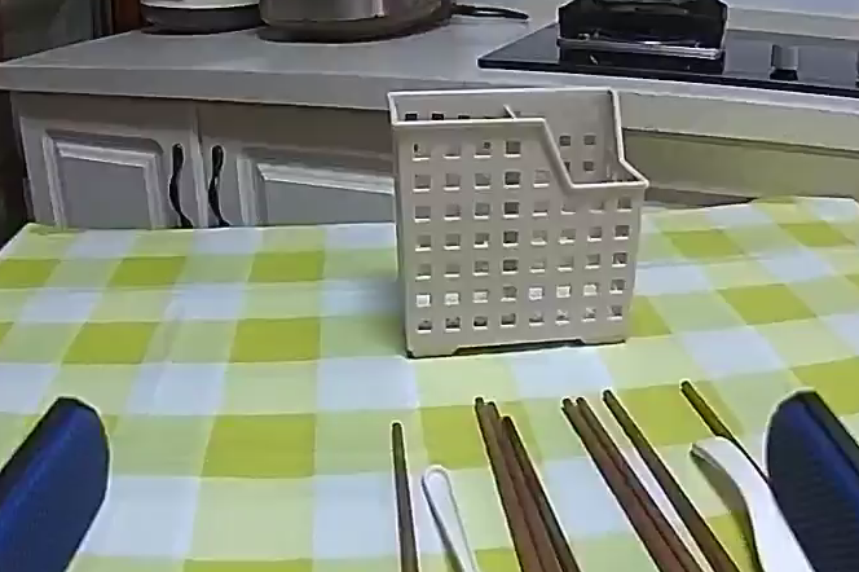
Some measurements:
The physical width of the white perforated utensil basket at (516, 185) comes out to 14.3 cm.
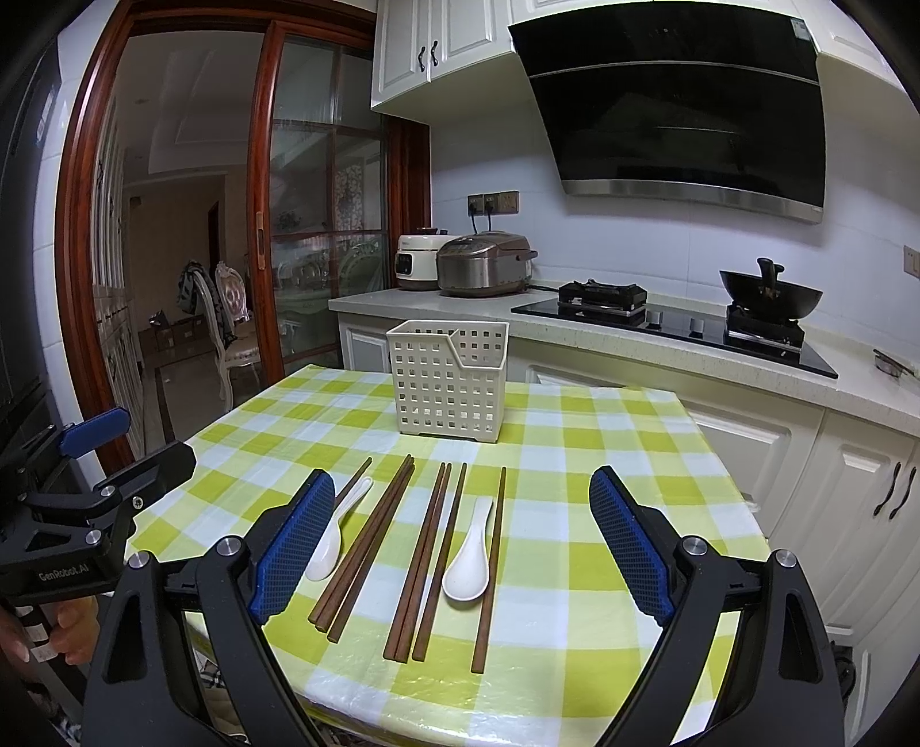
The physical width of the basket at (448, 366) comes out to 14.8 cm.
